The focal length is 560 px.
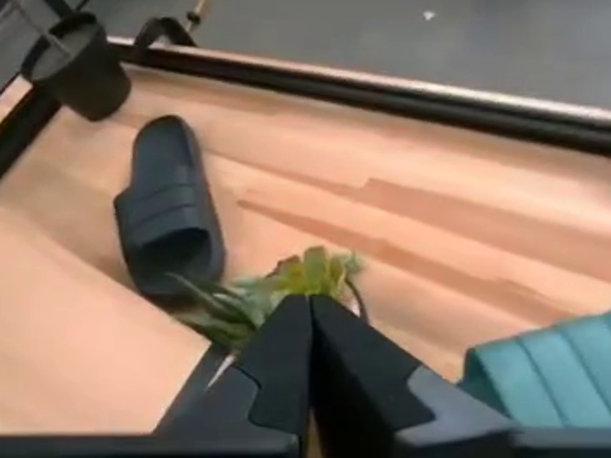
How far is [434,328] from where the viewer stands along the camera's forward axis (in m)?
0.41

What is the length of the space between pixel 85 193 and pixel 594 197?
53.2 centimetres

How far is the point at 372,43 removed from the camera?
201.7cm

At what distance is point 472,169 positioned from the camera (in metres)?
0.48

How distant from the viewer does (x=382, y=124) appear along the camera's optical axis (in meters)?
0.54

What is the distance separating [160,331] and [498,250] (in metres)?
0.26

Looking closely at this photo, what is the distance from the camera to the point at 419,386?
70 millimetres

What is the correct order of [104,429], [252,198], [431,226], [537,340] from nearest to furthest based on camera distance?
[104,429] → [537,340] → [431,226] → [252,198]

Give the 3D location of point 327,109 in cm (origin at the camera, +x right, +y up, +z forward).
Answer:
(2.2, 12.2, 57.1)

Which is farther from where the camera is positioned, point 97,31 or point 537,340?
point 97,31

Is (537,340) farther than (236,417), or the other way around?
(537,340)

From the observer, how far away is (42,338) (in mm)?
339

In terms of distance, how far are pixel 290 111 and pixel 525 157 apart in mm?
242

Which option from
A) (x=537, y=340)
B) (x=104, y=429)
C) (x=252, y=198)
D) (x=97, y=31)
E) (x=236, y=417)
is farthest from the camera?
(x=97, y=31)

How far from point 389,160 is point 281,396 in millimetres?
457

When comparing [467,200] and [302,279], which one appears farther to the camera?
[467,200]

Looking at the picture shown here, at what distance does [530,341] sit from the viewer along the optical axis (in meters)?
0.33

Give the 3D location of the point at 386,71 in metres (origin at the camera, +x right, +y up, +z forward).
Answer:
(0.270, 0.534, 1.912)

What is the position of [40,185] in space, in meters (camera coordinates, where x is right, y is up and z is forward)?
(-0.347, 0.057, 0.701)

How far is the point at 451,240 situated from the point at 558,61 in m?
1.46

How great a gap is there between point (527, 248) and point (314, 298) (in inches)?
14.12

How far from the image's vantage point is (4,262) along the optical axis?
0.39 metres

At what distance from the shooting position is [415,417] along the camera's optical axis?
6.3 cm
